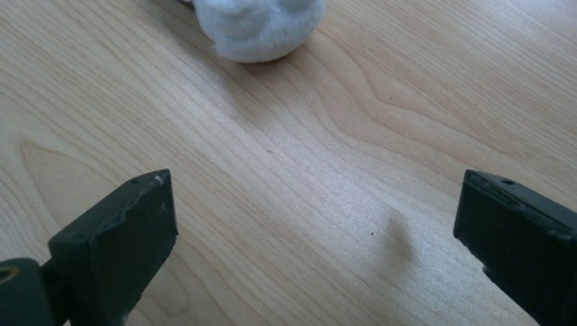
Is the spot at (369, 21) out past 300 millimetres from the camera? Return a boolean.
False
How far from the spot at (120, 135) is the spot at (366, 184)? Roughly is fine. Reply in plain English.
roughly 110 millimetres
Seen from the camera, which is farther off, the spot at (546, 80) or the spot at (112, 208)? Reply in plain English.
The spot at (546, 80).
